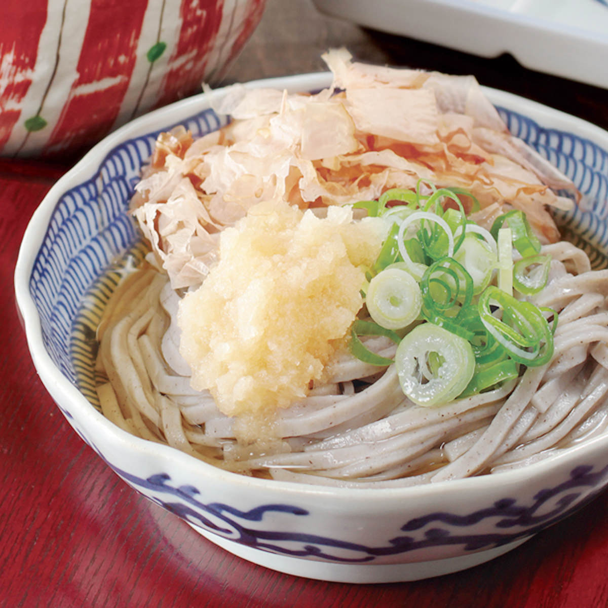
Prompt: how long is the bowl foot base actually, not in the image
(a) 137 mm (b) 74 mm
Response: (b) 74 mm

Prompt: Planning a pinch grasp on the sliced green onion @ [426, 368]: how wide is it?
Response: 18 mm

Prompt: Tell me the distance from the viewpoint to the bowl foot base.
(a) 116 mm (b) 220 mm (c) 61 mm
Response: (b) 220 mm

